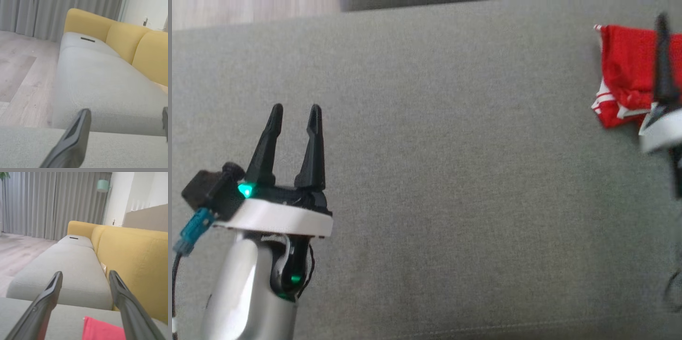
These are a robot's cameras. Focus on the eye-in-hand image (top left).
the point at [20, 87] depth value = 58.1 in
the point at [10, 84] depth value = 58.2 in
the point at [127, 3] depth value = 126.4 in
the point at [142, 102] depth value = 27.5 in
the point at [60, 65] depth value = 48.3 in
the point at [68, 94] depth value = 27.7 in
